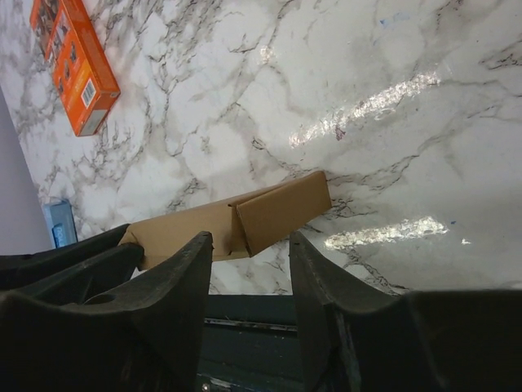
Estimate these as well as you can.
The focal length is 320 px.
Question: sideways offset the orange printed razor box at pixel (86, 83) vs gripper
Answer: 0.191 metres left

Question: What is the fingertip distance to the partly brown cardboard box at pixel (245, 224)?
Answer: 0.012 metres

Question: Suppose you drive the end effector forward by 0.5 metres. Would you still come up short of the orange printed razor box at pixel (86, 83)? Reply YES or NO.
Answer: NO

